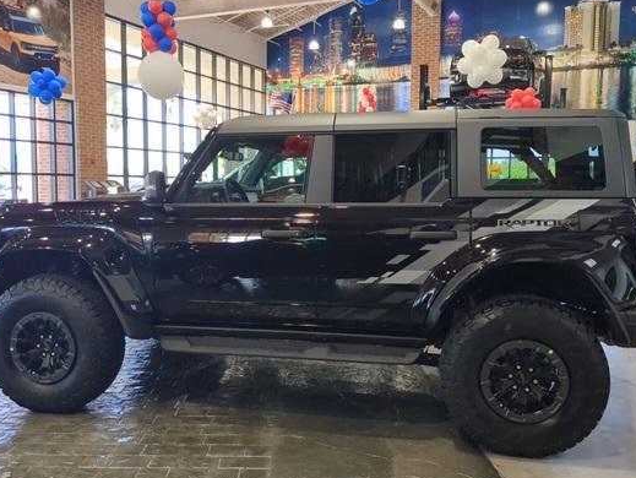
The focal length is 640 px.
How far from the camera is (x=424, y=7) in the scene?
17859 millimetres

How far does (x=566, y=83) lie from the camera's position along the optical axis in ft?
57.0

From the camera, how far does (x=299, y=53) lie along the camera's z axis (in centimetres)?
2248

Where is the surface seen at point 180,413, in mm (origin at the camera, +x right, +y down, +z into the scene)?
(-796, 1013, 3738)

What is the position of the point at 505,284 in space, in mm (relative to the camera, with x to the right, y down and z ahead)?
(967, 237, 3327)

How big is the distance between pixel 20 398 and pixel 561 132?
130 inches

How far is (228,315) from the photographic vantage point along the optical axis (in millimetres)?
3530

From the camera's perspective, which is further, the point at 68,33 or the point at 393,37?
the point at 393,37

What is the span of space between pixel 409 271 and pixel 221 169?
1.21 meters

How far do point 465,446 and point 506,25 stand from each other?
17072mm

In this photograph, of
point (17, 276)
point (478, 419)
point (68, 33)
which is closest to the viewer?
point (478, 419)

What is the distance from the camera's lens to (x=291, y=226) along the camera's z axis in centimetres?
338

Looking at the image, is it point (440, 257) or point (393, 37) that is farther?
point (393, 37)

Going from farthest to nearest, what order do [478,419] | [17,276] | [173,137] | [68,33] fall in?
1. [173,137]
2. [68,33]
3. [17,276]
4. [478,419]

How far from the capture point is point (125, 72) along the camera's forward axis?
16629 mm

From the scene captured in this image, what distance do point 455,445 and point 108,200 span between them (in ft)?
7.89

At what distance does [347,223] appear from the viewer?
131 inches

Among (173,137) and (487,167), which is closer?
(487,167)

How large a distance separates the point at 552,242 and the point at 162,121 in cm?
1649

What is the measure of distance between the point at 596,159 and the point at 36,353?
126 inches

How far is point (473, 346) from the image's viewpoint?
313 centimetres

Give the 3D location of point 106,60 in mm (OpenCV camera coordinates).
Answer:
(-5154, -4335, 15683)

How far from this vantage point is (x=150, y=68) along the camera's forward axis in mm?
9917
